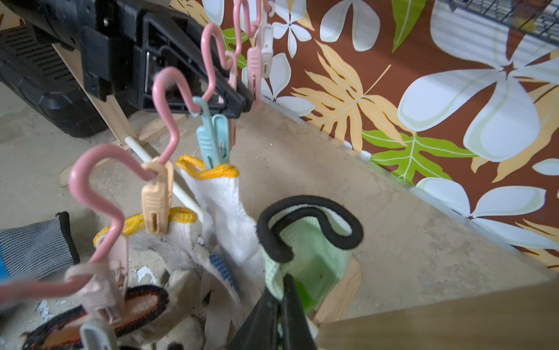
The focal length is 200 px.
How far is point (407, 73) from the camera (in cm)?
32.3
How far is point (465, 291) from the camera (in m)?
0.309
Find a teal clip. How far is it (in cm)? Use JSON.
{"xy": [212, 134], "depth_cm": 16.7}
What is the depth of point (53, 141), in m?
0.354
